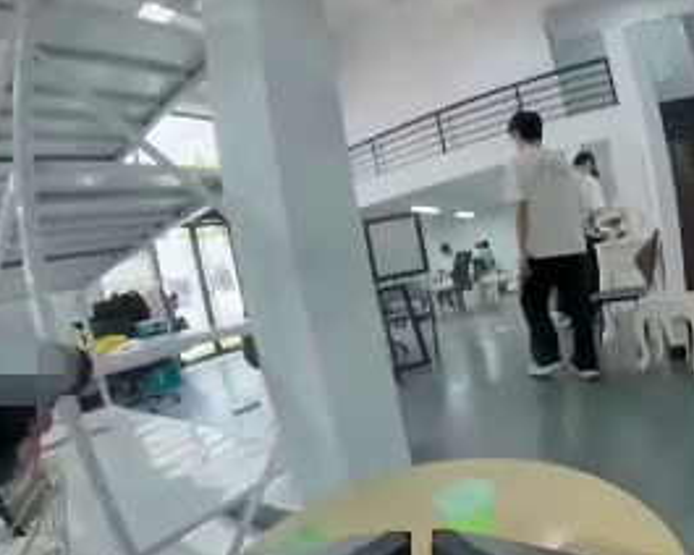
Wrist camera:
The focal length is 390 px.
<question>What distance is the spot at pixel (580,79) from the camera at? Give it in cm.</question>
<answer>Depth: 542.7 cm.</answer>
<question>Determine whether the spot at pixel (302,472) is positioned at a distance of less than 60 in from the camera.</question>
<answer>yes</answer>
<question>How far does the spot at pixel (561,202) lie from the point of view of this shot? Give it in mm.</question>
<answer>Close to 2132 mm.</answer>
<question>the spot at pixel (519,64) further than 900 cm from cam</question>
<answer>no</answer>
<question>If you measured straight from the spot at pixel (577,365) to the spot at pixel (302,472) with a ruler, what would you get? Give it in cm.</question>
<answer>I get 196.1 cm.</answer>
